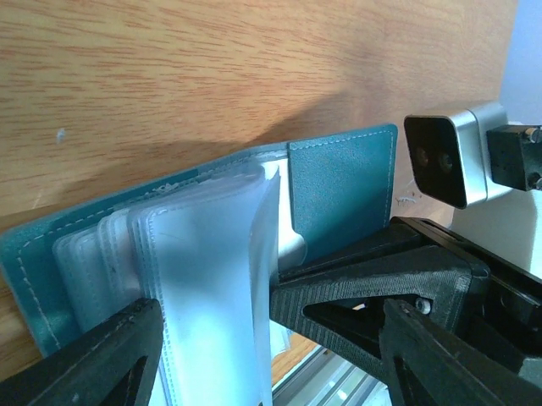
what depth is the point at (380, 377) at
Roughly is fine.
The point at (380, 377) sits about 14 centimeters away.
Work out which of the point at (488, 62) and the point at (525, 375) is closer to the camera.
The point at (525, 375) is the nearer one.
What distance is the point at (385, 261) from the camera at? Roughly is fine.
Its depth is about 14 centimeters.
